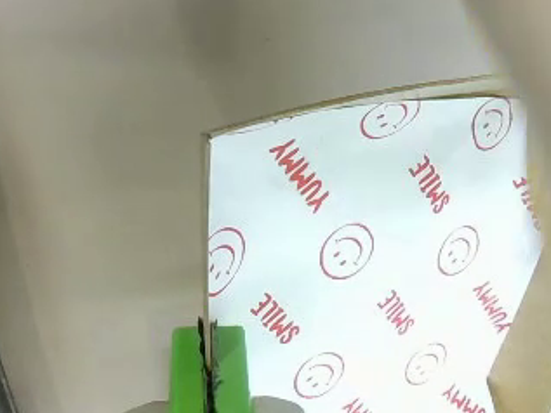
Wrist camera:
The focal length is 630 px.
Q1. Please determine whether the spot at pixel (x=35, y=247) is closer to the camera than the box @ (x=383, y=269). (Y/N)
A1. N.

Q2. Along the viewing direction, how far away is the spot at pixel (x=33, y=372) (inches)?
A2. 13.7in.

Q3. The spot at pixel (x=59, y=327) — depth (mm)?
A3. 342mm.

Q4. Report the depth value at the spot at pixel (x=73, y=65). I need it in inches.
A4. 11.9in.

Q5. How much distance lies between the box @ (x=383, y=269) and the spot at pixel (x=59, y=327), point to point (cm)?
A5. 24.0cm.

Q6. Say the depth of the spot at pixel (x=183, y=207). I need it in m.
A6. 0.334m.

